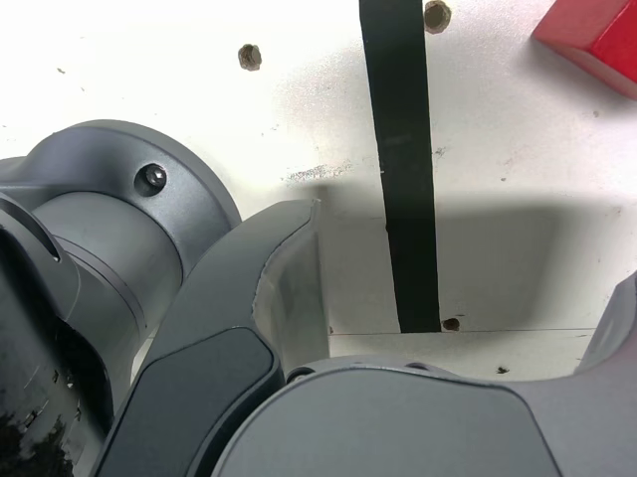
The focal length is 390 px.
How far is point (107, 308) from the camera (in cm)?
12.4
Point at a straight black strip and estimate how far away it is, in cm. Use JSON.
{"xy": [407, 179], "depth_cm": 15.5}
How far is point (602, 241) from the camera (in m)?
0.157
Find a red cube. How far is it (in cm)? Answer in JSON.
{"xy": [596, 38], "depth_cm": 8.9}
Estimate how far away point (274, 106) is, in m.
0.147
